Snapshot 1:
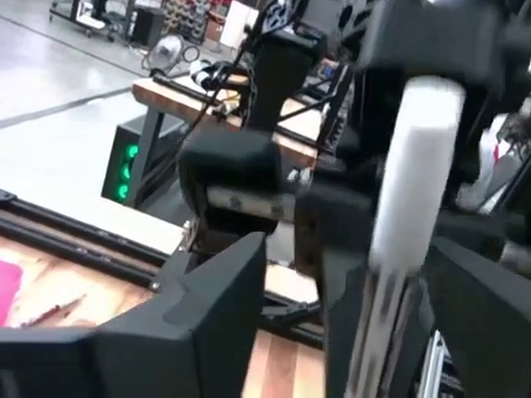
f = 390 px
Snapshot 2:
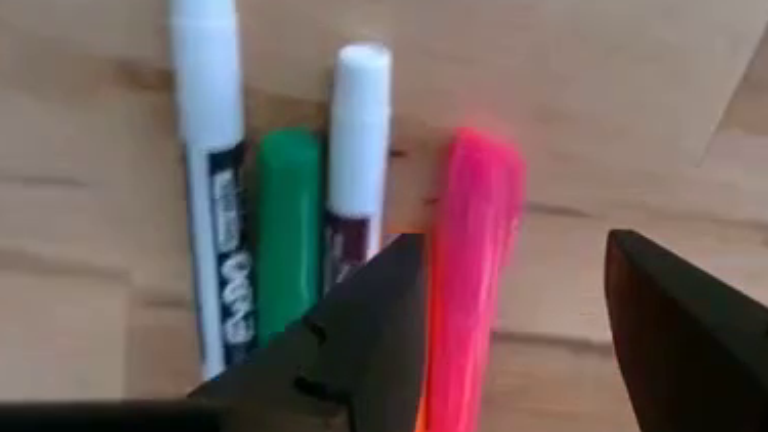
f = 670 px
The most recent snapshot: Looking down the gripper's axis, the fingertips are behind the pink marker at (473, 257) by 0.016 m.
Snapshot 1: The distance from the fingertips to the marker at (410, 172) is 0.033 m.
